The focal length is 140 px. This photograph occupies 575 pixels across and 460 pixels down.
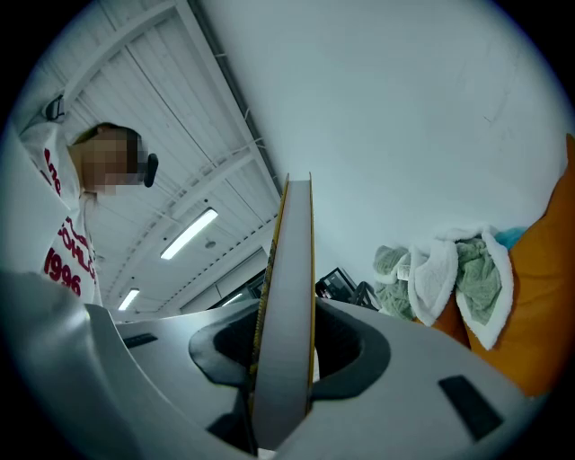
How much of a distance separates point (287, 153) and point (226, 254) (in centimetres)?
295.4

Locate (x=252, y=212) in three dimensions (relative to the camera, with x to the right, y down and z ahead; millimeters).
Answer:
(-824, -420, 2722)

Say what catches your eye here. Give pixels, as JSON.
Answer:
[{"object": "book", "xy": [287, 314]}]

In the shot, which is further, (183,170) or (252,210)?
(252,210)

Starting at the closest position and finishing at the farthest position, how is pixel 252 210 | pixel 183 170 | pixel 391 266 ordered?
pixel 391 266
pixel 183 170
pixel 252 210

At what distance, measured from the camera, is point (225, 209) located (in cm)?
223.5

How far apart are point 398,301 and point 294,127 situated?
3.716 feet

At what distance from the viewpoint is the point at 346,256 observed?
1.63 m

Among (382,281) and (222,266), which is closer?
(382,281)

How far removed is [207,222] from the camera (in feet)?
5.70

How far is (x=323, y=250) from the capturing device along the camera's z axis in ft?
8.78

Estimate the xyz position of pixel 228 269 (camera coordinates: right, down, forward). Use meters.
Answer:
(-1.643, 0.962, 3.212)

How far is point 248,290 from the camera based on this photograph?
3144 millimetres

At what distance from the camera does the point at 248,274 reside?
3242 millimetres

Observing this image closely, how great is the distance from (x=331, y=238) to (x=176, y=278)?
12.104 feet

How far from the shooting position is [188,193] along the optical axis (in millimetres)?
1544

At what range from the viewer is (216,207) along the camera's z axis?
81.57 inches

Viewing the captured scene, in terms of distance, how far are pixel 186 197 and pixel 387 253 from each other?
222.2cm
